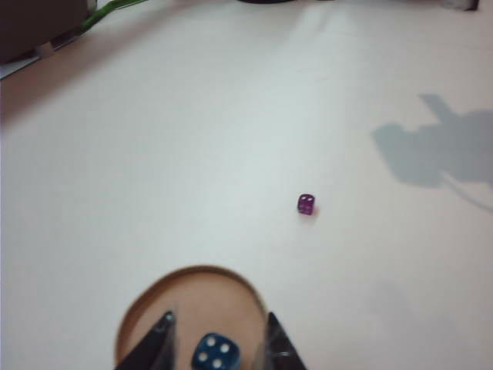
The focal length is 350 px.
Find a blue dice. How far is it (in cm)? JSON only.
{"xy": [216, 352], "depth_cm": 10.9}
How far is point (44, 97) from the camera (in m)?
0.434
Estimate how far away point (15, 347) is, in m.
0.212
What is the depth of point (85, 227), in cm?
27.8
